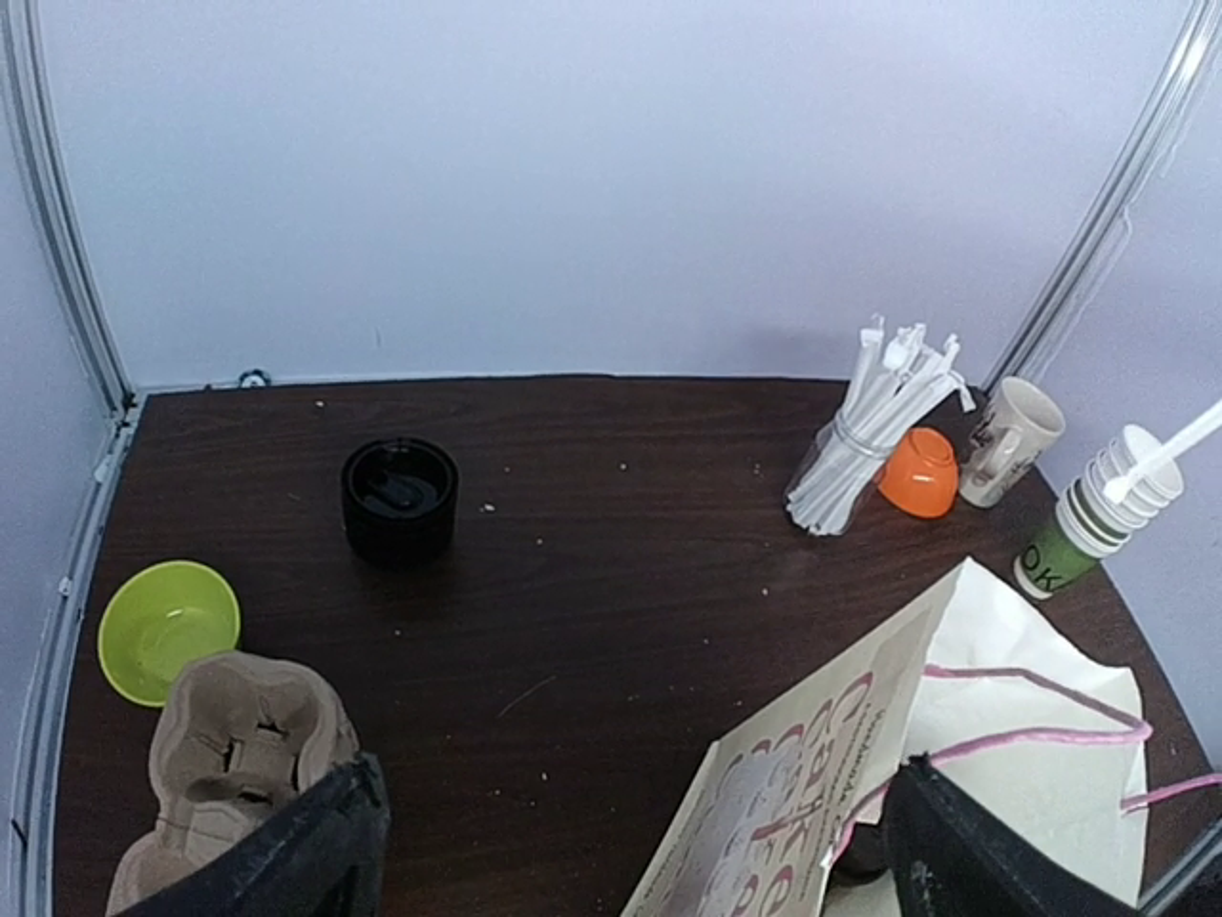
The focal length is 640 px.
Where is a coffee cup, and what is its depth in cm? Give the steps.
Pixel: (400, 501)
Opposite edges: (399, 438), (399, 568)
Span in pixels = 568 - 438 = 130 px
Physical span ≈ 10.1 cm
Distance from the camera = focal length × physical span / span in pixels = 640 × 10.1 / 130 = 49.7 cm
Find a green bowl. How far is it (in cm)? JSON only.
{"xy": [168, 627], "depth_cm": 38.3}
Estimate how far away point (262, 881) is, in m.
0.06
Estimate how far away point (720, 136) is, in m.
0.54
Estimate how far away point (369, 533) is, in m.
0.44
